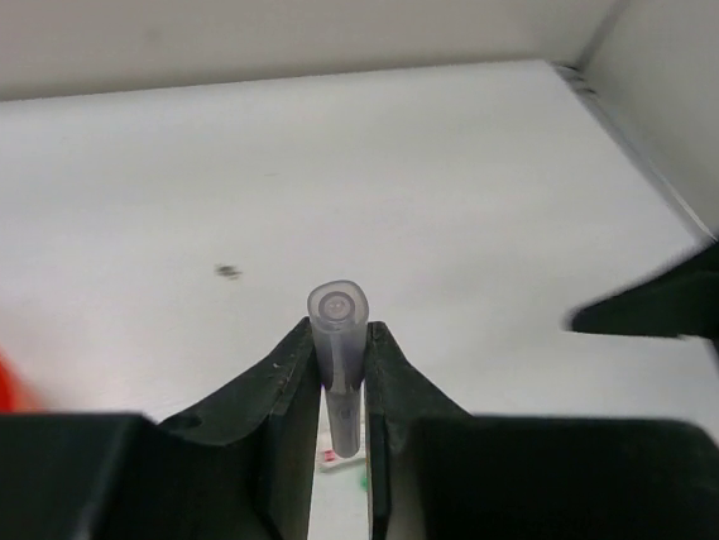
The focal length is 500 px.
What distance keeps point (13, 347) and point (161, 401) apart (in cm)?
12.5

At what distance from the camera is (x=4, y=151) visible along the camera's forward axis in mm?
482

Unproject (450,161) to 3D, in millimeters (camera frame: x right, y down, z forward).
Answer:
(116, -139, 634)

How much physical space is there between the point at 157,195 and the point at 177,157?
56mm

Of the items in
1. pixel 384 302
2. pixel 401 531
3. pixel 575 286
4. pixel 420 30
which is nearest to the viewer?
pixel 401 531

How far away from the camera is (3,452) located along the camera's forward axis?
1.27 inches

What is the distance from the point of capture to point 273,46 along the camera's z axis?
0.60 metres

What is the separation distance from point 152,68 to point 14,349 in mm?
340

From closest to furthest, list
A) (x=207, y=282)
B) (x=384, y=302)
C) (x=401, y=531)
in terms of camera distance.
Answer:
(x=401, y=531), (x=207, y=282), (x=384, y=302)

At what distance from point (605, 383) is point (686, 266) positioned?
1.078 ft

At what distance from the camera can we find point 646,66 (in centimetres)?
79.1

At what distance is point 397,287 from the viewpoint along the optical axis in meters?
0.51

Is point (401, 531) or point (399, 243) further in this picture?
point (399, 243)

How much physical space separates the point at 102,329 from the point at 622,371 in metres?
0.52

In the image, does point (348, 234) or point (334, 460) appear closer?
point (334, 460)

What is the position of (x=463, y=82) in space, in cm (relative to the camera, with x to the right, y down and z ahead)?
(15.4, -27.8, 73.2)

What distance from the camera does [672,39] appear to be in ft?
2.45

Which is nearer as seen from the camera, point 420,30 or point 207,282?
point 207,282

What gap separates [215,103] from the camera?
0.59 meters

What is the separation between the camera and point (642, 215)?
26.46 inches

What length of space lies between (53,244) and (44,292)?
0.05 meters

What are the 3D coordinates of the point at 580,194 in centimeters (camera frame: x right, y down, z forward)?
(29.8, -10.2, 66.3)

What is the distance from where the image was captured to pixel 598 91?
0.87 meters
